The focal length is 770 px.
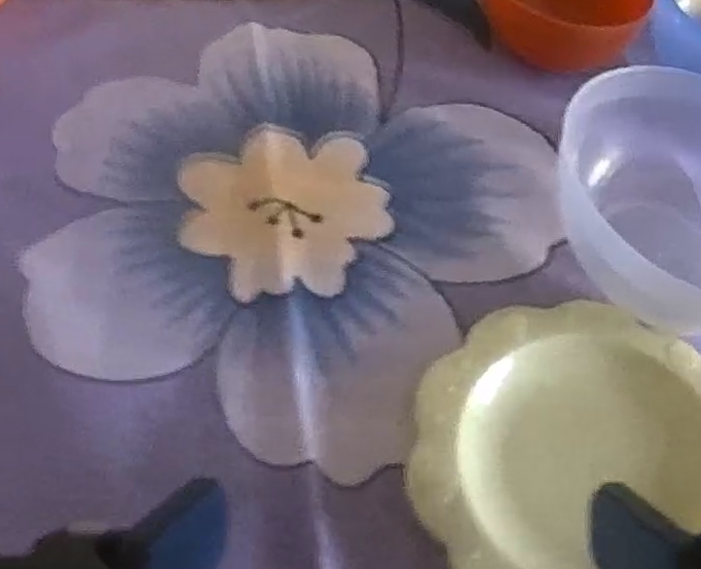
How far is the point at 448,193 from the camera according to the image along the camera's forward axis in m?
0.24

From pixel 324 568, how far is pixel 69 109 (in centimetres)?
17.6

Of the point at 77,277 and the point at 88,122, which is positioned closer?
the point at 77,277

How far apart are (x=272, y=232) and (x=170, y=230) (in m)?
0.03

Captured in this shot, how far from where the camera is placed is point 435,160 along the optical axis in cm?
24.7

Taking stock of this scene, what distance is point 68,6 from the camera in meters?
0.28

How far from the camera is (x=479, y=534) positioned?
0.17 meters

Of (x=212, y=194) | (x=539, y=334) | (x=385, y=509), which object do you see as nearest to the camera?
(x=385, y=509)

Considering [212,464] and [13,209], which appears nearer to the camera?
[212,464]

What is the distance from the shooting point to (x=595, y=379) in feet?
0.66

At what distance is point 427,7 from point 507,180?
0.314 ft

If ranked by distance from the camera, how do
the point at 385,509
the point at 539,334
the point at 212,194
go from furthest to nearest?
1. the point at 212,194
2. the point at 539,334
3. the point at 385,509

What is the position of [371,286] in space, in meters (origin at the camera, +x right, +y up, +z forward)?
(0.006, 0.000, 0.217)

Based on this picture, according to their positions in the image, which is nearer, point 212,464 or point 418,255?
point 212,464

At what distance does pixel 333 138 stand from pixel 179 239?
0.06 meters

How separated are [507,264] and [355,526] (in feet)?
0.30

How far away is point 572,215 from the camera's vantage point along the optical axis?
200 mm

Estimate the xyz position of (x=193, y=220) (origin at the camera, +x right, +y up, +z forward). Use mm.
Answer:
(-47, 19, 226)

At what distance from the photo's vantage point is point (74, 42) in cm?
26.9

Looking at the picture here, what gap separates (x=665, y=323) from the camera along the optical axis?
0.20 meters

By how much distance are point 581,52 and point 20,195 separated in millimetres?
197

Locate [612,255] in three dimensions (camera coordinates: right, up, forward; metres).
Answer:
(0.068, 0.008, 0.190)

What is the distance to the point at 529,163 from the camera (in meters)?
0.25
